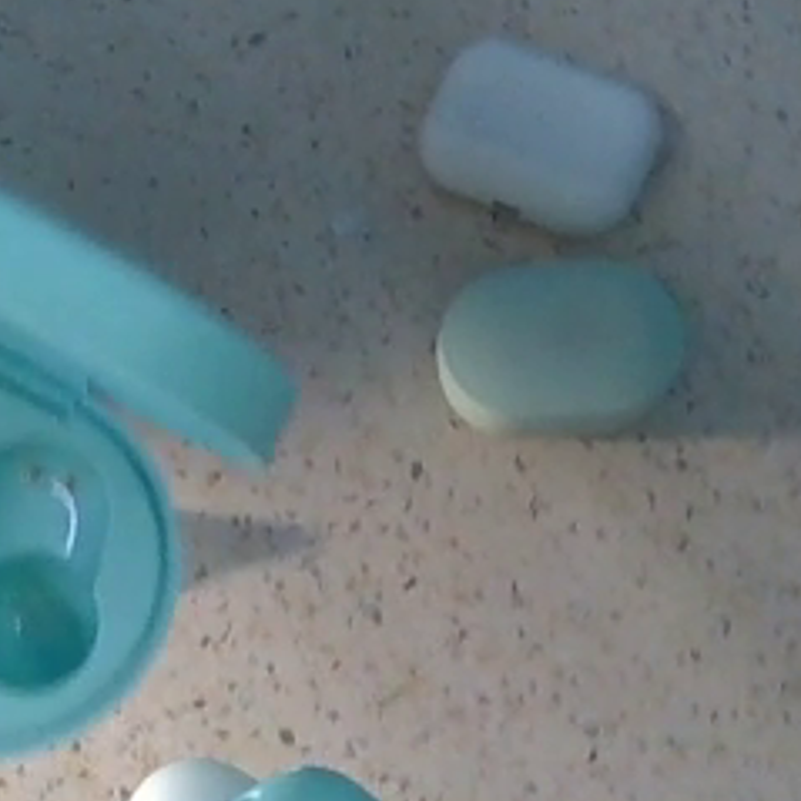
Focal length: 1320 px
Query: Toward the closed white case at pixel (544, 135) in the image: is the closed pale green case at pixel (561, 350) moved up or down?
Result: Up
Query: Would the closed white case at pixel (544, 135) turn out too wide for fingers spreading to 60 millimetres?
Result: No
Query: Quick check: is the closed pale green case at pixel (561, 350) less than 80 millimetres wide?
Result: Yes
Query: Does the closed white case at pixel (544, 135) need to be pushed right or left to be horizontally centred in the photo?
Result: Left
